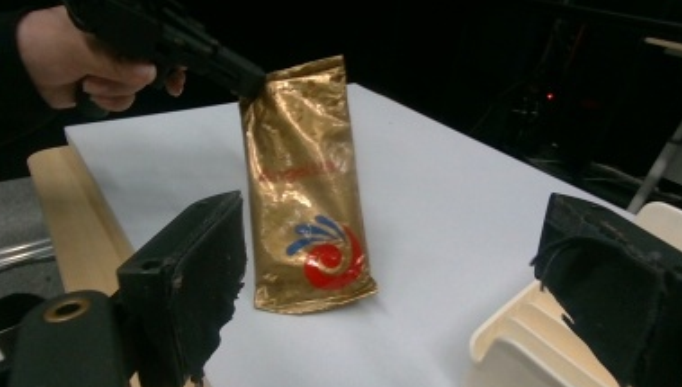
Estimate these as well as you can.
| measured depth of point (x=646, y=155) | 1.87 meters |
| point (x=439, y=231) observed depth | 0.41 meters |
| camera-to-point (x=276, y=272) distance | 0.30 meters |
| estimated depth of point (x=567, y=92) | 1.94 meters |
| direct distance point (x=486, y=130)–point (x=567, y=92) | 0.62 meters |
| point (x=468, y=321) depth (from camera) | 0.31 meters |
| point (x=522, y=146) distance from lens | 1.99 meters |
| real distance point (x=646, y=155) to point (x=468, y=321) | 2.12 meters |
